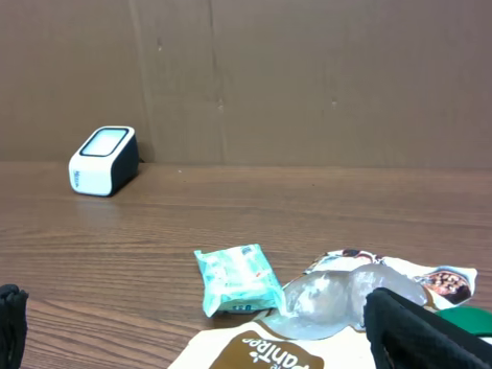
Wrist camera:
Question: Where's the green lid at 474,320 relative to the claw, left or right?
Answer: right

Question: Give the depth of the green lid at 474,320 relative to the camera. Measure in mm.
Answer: 219

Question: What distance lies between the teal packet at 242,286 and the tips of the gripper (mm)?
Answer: 219

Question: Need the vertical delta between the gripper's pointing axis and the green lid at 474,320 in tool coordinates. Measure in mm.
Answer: down: 104

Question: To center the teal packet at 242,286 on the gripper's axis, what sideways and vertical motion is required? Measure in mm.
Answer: right: 34; down: 142

